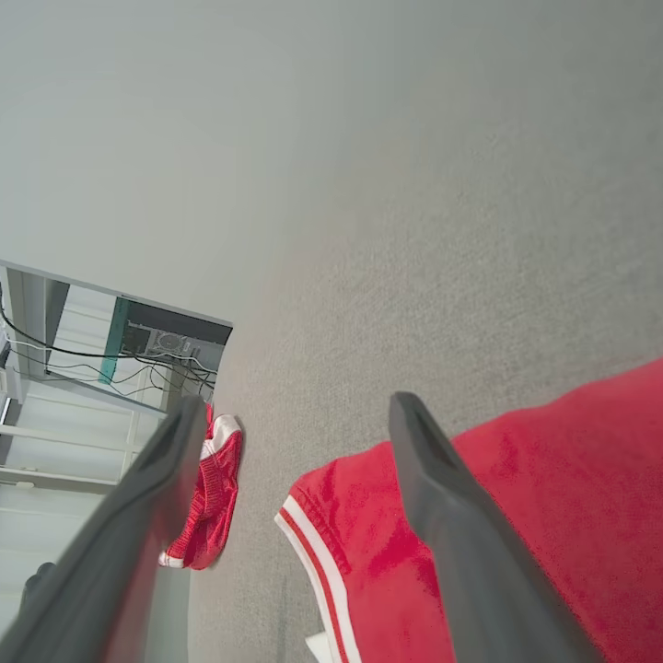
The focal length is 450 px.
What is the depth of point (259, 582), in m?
0.34
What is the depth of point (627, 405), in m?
0.11
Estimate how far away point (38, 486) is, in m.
2.45
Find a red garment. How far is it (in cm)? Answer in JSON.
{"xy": [200, 544], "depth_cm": 43.5}
